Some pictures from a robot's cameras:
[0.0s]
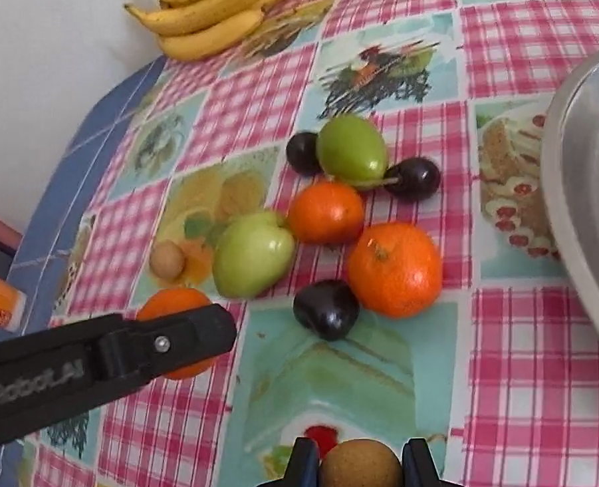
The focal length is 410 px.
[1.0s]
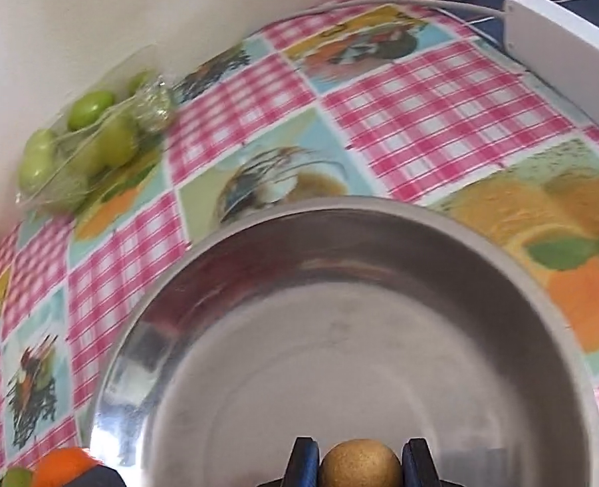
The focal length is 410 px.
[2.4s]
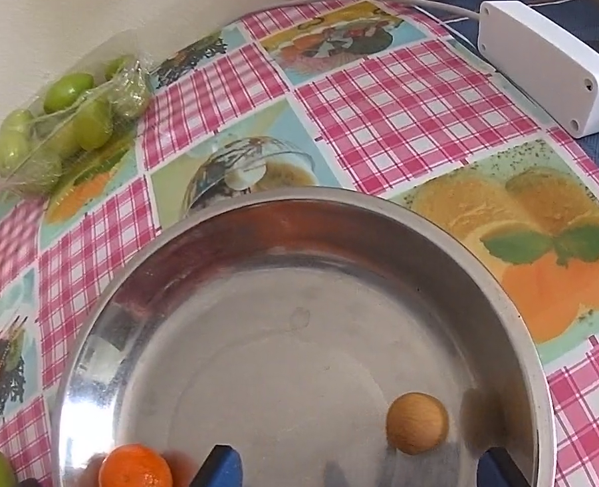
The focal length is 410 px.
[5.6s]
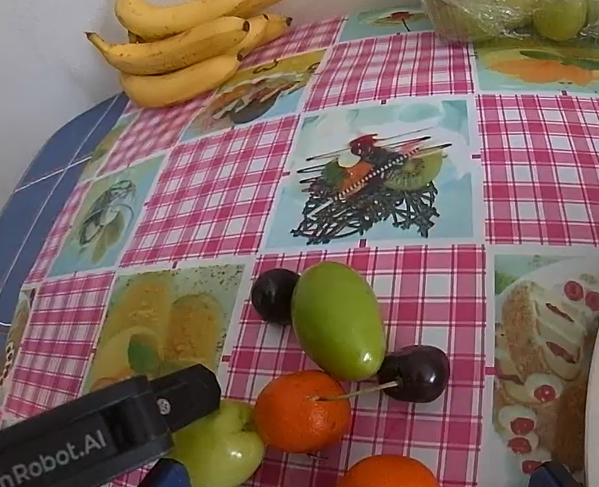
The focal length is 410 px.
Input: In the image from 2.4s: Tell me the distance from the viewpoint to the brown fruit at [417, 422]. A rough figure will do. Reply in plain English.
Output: 14 cm from the camera.
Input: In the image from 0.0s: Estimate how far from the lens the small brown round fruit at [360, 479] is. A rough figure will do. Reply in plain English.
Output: About 10 cm.
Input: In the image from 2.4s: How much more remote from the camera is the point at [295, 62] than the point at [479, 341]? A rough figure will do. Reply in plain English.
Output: Approximately 17 cm.
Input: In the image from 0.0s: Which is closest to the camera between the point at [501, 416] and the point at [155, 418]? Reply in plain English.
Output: The point at [501, 416] is closer to the camera.
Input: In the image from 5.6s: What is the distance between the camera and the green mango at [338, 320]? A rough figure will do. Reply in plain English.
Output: It's 15 cm away.
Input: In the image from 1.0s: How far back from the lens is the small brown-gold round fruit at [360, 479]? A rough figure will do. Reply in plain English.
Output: Close to 10 cm.
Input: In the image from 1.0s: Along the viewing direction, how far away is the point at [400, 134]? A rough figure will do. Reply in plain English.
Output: The point at [400, 134] sits about 24 cm away.
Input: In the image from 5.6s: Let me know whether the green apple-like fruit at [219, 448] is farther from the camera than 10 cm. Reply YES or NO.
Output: YES.
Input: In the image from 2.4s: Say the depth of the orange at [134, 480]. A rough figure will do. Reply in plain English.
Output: 15 cm or so.
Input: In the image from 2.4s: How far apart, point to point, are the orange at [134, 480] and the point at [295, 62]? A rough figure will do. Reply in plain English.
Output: The distance is about 31 cm.
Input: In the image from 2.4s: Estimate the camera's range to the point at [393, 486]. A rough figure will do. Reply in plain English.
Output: About 14 cm.
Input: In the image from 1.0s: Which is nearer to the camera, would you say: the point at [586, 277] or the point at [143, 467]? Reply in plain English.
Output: The nearer one is the point at [586, 277].
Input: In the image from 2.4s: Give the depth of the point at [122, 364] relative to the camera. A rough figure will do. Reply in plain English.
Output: That's 20 cm.
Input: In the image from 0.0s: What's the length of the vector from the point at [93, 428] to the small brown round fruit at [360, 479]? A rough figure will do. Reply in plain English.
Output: Close to 25 cm.
